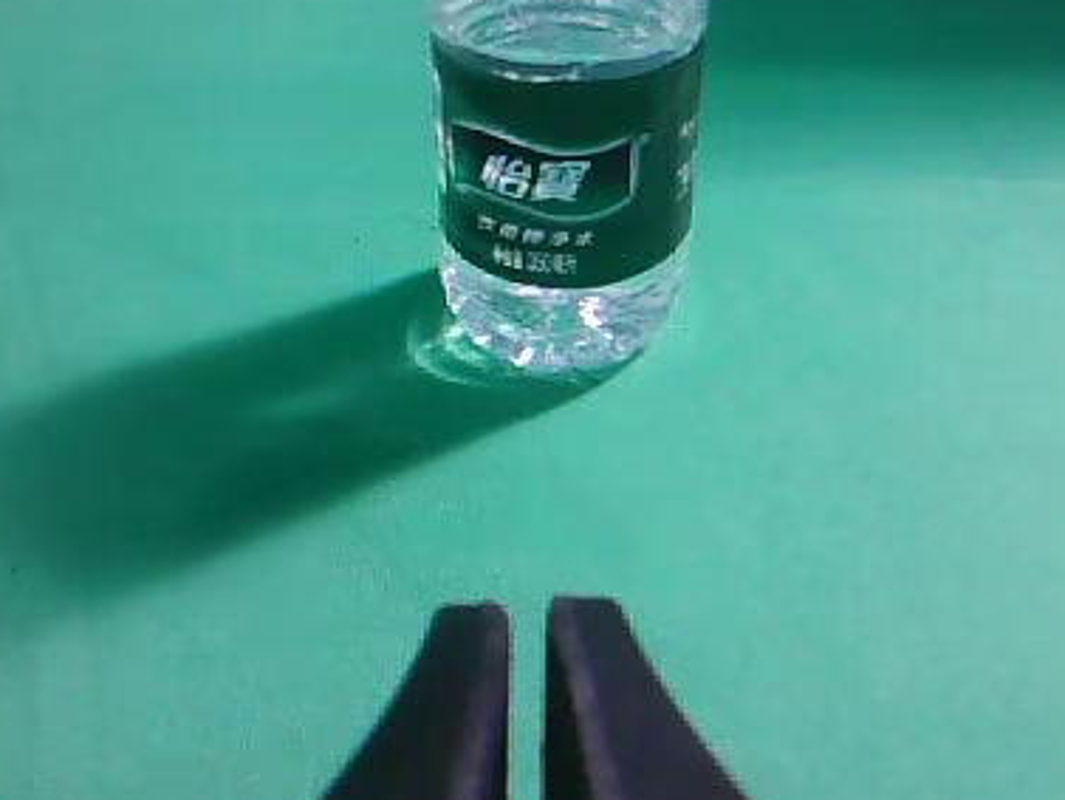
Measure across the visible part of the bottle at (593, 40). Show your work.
Physical size ≈ 5.5 cm
Edges: (433, 40), (701, 40)
Size in pixels = 701 − 433 = 268 px
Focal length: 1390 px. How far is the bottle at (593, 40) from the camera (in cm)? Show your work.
Depth = focal length × physical size ÷ size in pixels = 1390 × 5.5 ÷ 268 = 28.5 cm
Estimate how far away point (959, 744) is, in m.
0.252
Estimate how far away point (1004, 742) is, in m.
0.252
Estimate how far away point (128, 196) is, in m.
0.399
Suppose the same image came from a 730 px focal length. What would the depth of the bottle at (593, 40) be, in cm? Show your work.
Depth = focal length × physical size ÷ size in pixels = 730 × 5.5 ÷ 268 = 15.0 cm
